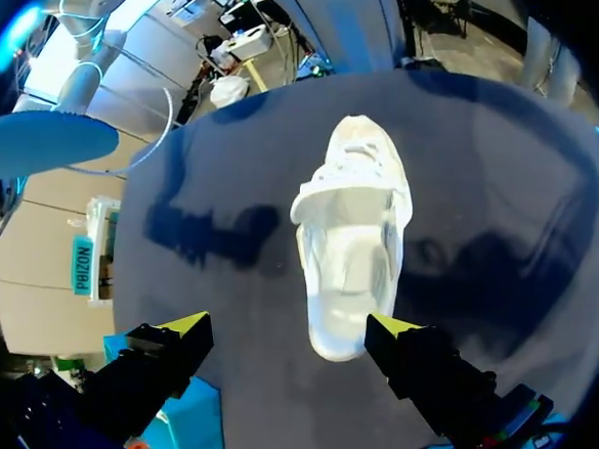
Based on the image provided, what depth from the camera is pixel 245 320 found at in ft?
1.068

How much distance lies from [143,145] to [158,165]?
155.9 cm

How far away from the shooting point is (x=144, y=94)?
55.43 inches

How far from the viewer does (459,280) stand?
212 mm

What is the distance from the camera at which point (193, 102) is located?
6.262 ft

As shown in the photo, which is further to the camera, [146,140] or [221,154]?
[146,140]

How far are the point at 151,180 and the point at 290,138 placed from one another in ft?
1.591

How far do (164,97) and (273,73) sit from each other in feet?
3.821

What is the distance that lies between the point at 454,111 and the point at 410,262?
25.1 centimetres

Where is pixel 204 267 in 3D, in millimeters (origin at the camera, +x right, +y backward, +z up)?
(-183, -383, -82)

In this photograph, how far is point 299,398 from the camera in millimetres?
261

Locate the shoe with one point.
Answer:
(353, 244)

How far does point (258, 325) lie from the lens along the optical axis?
12.35 inches

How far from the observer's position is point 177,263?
0.421 m

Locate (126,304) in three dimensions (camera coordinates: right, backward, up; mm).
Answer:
(-592, -528, -268)

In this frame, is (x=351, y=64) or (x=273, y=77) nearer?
(x=351, y=64)

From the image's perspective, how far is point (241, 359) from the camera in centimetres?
31.5
